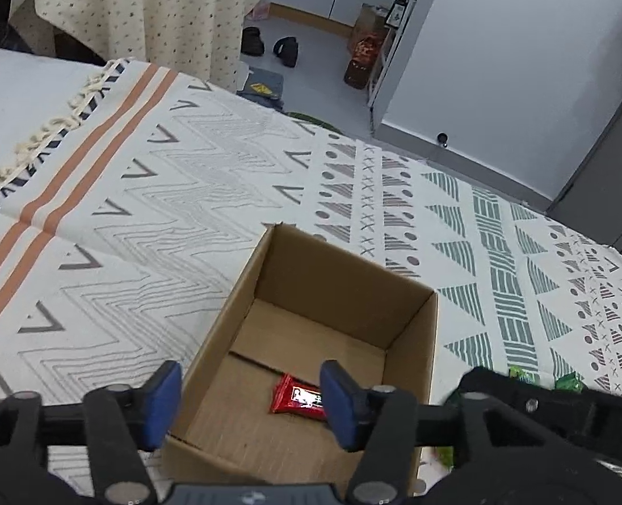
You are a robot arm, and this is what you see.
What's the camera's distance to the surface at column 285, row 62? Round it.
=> About 192cm
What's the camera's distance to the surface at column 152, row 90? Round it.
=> About 62cm
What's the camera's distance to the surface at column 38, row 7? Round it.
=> About 54cm
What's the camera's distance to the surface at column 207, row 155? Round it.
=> About 57cm
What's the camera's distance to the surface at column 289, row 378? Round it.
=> About 35cm
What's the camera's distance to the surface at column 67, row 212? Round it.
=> About 42cm
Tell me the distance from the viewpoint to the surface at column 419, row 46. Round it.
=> About 141cm
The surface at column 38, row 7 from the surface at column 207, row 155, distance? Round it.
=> About 45cm
